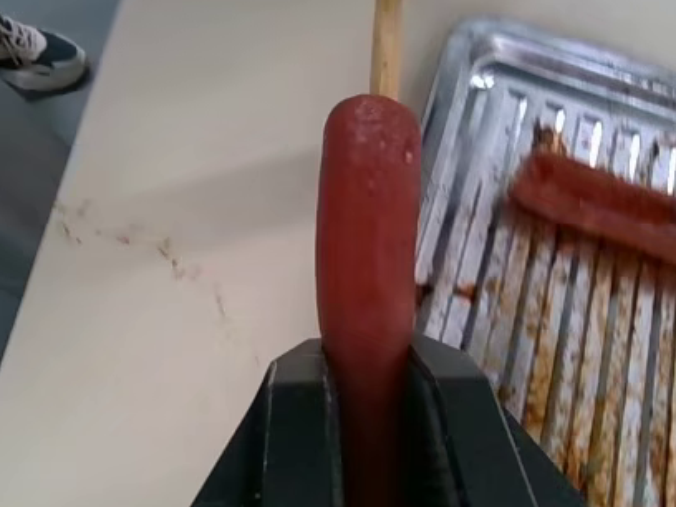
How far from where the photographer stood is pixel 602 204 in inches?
7.36

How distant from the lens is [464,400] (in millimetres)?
71

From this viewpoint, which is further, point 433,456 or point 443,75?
point 443,75

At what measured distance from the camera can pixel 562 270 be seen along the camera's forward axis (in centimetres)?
19.4

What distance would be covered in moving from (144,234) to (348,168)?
107 mm

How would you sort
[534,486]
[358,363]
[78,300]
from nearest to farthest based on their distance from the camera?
1. [534,486]
2. [358,363]
3. [78,300]

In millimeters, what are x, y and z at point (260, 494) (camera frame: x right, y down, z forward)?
(-7, 23, 60)

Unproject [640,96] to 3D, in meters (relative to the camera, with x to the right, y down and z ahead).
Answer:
(0.100, -0.051, 0.221)

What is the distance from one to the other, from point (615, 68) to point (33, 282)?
0.190m

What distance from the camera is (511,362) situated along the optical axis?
179 millimetres

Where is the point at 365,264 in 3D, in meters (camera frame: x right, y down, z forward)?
(0.004, 0.002, 0.088)

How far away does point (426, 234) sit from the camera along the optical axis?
0.629 feet

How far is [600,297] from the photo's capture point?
0.191 meters

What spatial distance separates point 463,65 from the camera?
21.5cm

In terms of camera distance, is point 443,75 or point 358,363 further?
point 443,75

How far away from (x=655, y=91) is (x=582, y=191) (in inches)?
2.38

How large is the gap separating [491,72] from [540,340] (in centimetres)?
9.0

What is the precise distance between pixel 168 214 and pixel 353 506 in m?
0.125

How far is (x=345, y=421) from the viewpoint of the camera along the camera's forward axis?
83 millimetres

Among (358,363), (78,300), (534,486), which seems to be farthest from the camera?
(78,300)

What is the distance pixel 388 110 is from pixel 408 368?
1.46 inches

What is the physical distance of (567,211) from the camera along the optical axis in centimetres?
19.0

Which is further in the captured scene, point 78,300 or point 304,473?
point 78,300
